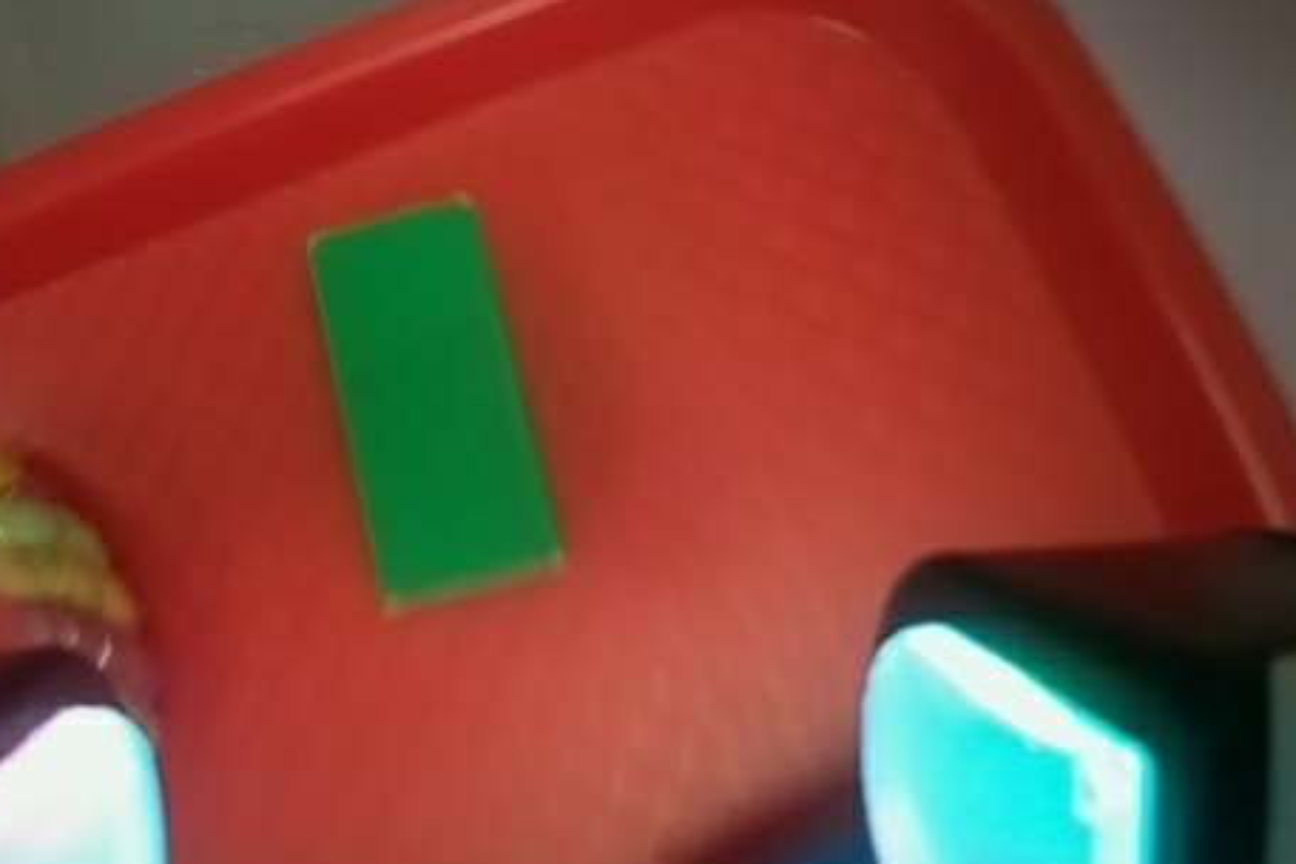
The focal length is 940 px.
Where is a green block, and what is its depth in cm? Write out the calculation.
Position in the image: (407, 299)
Opposite edges: (385, 218), (477, 588)
Size in pixels = sqrt((477 - 385)**2 + (588 - 218)**2) = 381 px
Physical size ~ 6.3 cm
Distance from the camera = focal length * physical size / size in pixels = 940 * 6.3 / 381 = 15.5 cm
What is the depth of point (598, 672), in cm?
15.3
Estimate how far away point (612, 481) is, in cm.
16.0
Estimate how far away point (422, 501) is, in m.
0.151
